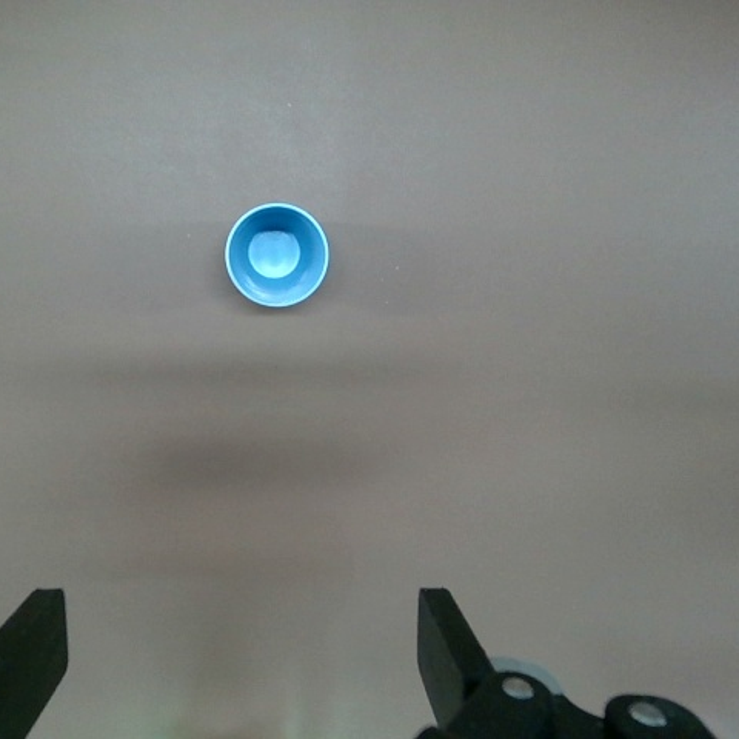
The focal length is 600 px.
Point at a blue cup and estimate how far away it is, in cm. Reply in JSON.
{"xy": [274, 245], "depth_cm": 55.9}
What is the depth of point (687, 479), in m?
0.635
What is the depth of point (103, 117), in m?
0.526
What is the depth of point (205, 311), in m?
0.571
